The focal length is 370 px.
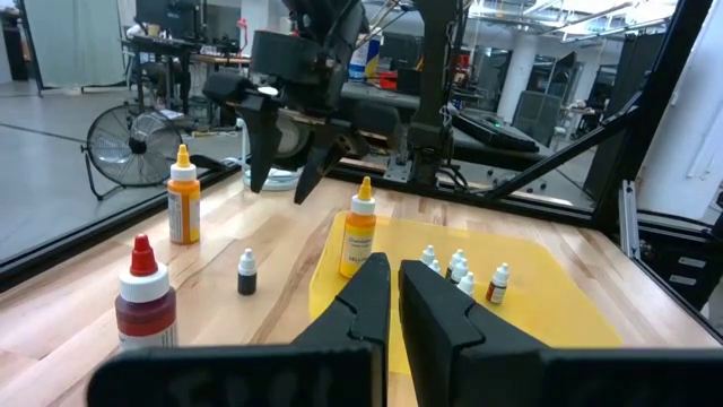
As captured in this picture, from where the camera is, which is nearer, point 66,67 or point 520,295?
point 520,295

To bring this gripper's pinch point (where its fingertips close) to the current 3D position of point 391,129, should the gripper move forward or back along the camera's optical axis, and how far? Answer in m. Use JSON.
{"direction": "forward", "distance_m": 0.261}

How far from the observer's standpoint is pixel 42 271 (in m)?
0.39

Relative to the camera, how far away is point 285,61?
0.30 meters

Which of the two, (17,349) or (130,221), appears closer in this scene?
(17,349)

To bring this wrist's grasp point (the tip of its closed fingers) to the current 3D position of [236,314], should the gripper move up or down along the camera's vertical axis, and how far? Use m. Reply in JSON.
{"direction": "down", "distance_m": 0.090}

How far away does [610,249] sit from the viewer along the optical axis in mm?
640

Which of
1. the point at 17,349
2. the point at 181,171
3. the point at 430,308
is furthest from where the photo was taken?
the point at 181,171

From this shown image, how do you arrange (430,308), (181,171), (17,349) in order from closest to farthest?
(430,308)
(17,349)
(181,171)

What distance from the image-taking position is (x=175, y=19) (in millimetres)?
3374

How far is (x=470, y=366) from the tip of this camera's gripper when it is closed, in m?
0.05

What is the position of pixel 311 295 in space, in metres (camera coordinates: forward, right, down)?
(0.400, -0.059, 0.097)

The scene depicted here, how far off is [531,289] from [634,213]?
1.147 feet

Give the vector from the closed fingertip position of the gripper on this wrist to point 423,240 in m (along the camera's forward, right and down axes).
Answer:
(0.444, 0.078, 0.031)

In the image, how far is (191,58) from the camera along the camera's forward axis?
3.42 m

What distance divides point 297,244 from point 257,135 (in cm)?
20.5

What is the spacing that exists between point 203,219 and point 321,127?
0.29 metres

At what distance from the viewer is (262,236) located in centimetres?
51.3

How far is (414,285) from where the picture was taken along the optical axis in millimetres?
85

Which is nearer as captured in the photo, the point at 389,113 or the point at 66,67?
the point at 389,113

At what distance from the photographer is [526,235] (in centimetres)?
64.3

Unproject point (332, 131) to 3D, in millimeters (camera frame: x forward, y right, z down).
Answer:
(348, -30, -71)

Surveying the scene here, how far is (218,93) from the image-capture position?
346mm

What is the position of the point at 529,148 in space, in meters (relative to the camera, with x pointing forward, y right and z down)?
(1.059, 0.478, -0.170)

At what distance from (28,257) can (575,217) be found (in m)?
0.85

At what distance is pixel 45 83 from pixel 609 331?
4909 mm

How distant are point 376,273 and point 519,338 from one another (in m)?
0.04
